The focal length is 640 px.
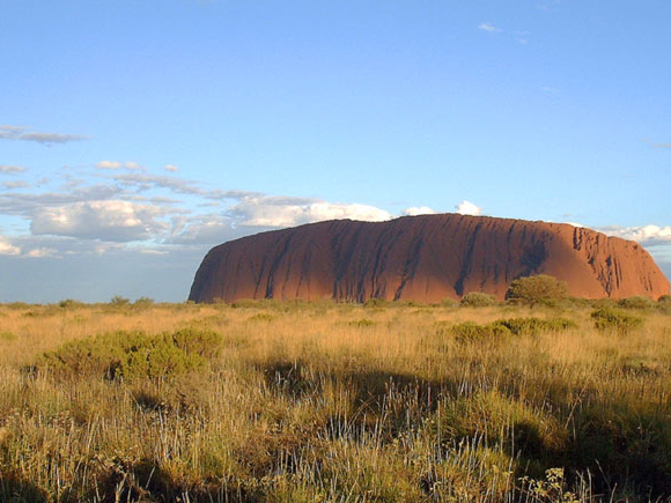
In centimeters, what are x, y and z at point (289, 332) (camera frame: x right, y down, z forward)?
(-99, 184, 1473)

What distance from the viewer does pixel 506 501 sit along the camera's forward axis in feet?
13.0

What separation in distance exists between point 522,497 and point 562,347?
647cm

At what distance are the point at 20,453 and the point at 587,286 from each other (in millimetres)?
74511

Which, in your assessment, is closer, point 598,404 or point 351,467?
point 351,467

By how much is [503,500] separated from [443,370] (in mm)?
4249

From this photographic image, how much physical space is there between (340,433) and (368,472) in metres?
1.27

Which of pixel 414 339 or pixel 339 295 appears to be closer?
pixel 414 339

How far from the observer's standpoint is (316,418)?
615cm

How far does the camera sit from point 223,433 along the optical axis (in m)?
5.43

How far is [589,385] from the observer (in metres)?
6.82

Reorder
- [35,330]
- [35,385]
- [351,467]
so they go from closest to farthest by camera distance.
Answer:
[351,467] < [35,385] < [35,330]

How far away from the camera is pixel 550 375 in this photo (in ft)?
24.6

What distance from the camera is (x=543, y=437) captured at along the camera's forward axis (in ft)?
17.2

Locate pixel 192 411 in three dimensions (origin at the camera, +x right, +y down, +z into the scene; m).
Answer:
(-1.42, 1.61, 6.70)

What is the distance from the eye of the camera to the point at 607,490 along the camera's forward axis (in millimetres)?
4344

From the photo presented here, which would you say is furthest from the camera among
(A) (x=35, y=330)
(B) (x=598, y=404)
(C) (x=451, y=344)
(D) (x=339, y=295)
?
(D) (x=339, y=295)

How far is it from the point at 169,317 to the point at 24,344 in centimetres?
1115

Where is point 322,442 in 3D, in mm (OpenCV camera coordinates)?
(-92, 1510, 5133)

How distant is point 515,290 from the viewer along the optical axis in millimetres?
39872

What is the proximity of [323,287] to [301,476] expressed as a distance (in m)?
74.1

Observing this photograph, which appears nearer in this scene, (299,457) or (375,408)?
(299,457)

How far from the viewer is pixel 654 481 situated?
14.6 ft
